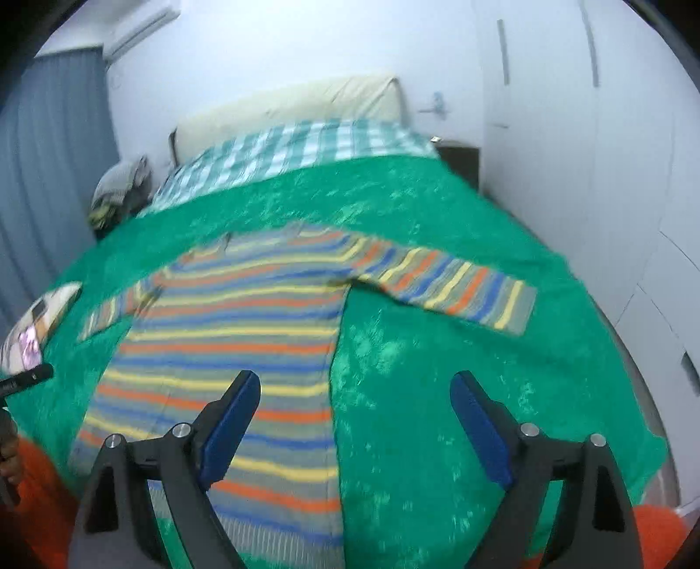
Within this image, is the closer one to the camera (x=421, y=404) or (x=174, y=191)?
(x=421, y=404)

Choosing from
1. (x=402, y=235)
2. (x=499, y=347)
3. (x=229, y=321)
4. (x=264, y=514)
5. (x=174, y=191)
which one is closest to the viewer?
(x=264, y=514)

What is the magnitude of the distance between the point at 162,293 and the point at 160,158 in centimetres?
222.5

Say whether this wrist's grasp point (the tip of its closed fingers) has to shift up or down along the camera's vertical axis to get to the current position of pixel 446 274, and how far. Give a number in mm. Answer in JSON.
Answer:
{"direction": "up", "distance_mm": 74}

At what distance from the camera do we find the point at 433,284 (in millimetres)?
344

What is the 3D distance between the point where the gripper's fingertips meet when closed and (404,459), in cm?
12.4

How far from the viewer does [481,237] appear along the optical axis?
42.4cm

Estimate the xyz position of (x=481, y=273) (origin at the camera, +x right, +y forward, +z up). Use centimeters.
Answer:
(17.9, 34.6, 4.0)

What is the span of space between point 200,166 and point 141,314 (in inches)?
59.84

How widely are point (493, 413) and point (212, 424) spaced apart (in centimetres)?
9.3

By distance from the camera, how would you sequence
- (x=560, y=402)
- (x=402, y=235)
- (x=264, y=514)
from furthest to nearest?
1. (x=402, y=235)
2. (x=560, y=402)
3. (x=264, y=514)

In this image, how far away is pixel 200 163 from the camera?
4.716 feet

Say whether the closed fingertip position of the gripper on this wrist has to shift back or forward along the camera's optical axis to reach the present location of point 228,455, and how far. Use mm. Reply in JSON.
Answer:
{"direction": "back", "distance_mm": 57}

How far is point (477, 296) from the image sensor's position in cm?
31.5

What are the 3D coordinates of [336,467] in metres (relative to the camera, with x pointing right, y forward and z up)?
(-0.014, 0.196, -0.138)

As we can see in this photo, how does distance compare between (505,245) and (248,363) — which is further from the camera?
(505,245)

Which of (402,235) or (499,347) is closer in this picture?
(499,347)

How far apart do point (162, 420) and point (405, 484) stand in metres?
0.27

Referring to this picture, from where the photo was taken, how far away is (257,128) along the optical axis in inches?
56.22

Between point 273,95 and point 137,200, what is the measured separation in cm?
154.0

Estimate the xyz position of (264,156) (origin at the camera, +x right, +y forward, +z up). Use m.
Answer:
(-0.499, 1.296, 0.808)

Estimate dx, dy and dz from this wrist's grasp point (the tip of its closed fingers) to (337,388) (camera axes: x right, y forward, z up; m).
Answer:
(-0.017, 0.128, -0.048)

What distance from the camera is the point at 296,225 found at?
534 mm

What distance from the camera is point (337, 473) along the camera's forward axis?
0.628 ft

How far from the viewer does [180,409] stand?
24.2 cm

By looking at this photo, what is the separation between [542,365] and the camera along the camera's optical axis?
9.09 inches

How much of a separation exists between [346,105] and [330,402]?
1736 millimetres
